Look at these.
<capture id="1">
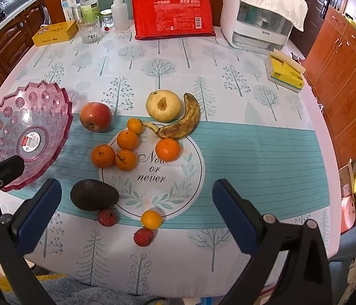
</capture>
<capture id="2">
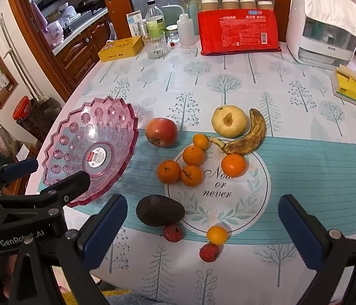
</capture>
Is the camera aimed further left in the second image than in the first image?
yes
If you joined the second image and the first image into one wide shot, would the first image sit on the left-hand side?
no
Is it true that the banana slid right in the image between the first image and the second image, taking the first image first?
yes
